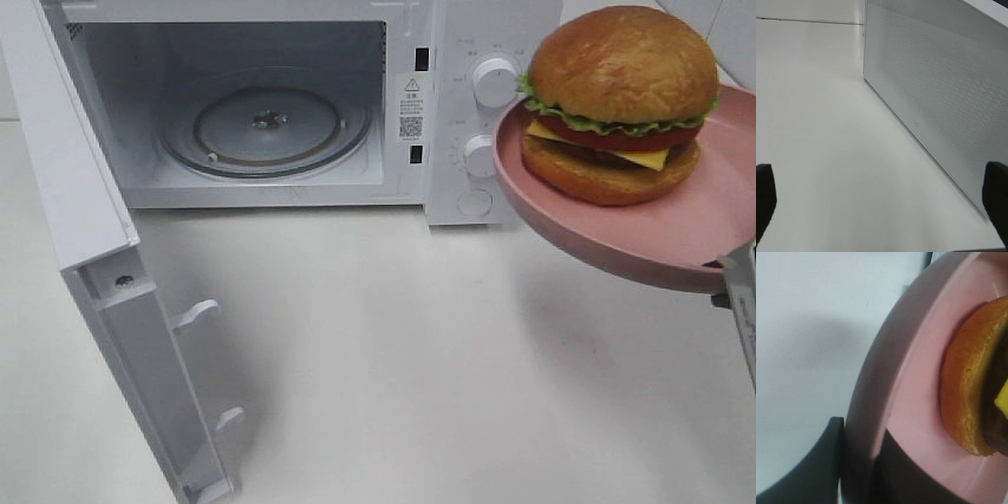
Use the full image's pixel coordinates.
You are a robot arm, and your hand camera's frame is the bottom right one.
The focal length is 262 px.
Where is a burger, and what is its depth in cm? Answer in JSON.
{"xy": [969, 388], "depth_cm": 13.6}
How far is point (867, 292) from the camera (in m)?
0.351
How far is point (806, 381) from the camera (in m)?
0.318
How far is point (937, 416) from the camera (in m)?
0.157
